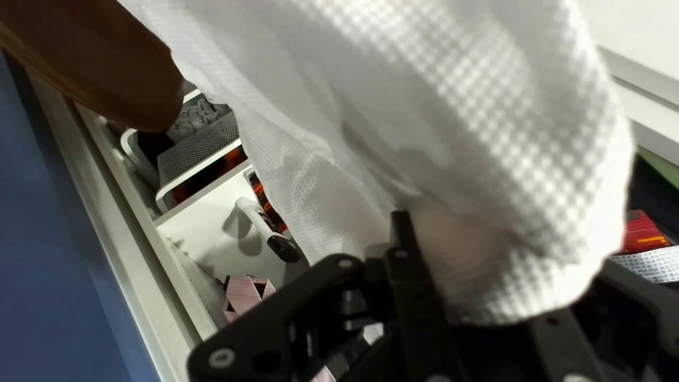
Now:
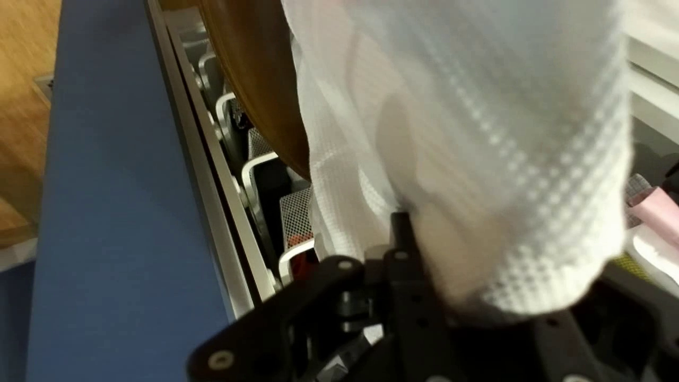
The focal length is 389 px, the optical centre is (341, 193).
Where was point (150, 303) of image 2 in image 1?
[20, 222]
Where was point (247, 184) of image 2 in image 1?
[129, 151]
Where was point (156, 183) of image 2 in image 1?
[16, 153]
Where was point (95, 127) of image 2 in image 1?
out of view
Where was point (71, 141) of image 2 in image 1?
out of view
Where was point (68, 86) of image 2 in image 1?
out of view
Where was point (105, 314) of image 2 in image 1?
out of view
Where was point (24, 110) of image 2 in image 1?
out of view
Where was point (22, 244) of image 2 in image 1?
out of view
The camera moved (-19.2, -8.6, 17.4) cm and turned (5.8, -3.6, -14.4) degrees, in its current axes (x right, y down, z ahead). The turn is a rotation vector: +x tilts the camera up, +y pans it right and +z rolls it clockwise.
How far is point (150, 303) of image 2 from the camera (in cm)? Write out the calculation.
Same point in image 1: (20, 222)
Lens distortion: small
Corrected for the turn = (20, 222) rotated by (-5.8, 3.6, 14.4) degrees = (56, 185)
Shift in y = 185 - 303 = -118 px
Pixels from centre = 185 - 193 = -8 px
Depth = (focal length · move down - pixels from centre · move ahead) / shift = (389 · (-8.6) - (-8) · 17.4) / (-118) = (-3345.4 - (-139.2)) / (-118) = -3206.2 / (-118) = 27.2 cm
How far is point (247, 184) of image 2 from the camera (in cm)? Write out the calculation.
Same point in image 1: (129, 151)
Lens distortion: small
Corrected for the turn = (129, 151) rotated by (-5.8, 3.6, 14.4) degrees = (173, 145)
Shift in x = 173 - 247 = -74 px
Pixels from centre = 173 - 341 = -168 px
Depth = (focal length · move right - pixels from centre · move ahead) / shift = (389 · (-19.2) - (-168) · 17.4) / (-74) = (-7468.8 - (-2923.2)) / (-74) = -4545.6 / (-74) = 61.4 cm
